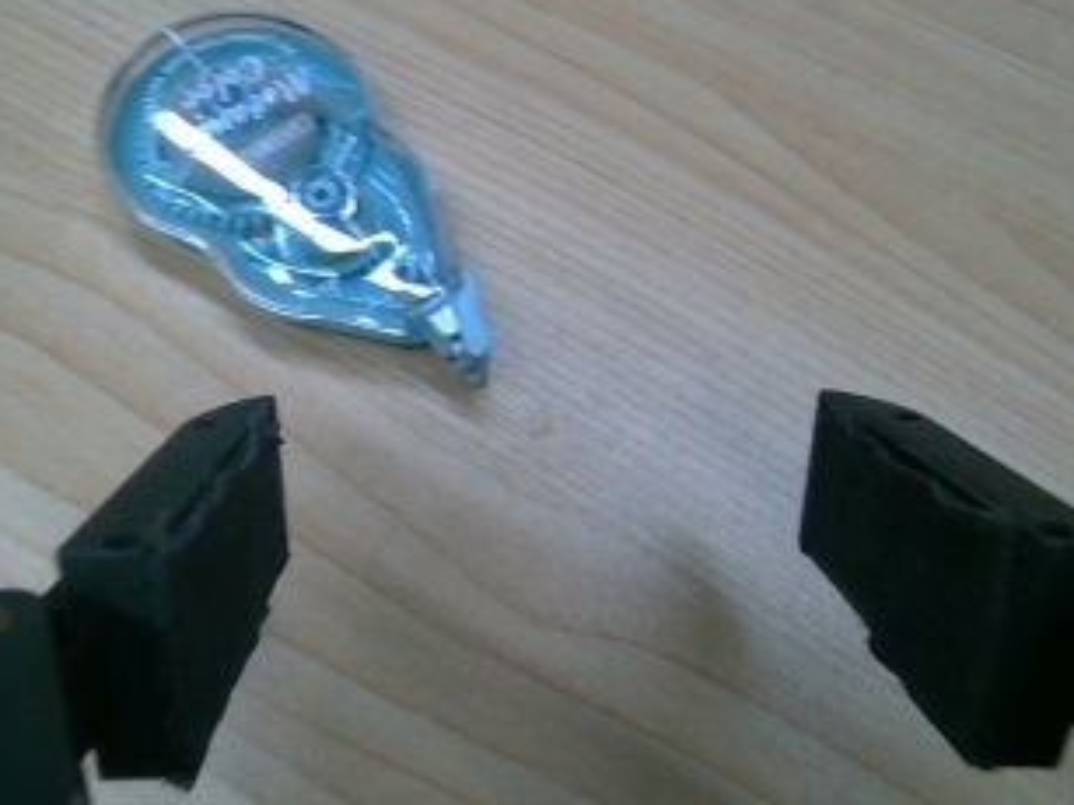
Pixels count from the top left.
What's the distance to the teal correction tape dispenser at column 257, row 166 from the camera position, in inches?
5 inches.
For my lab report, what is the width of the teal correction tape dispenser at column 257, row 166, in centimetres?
4 centimetres.
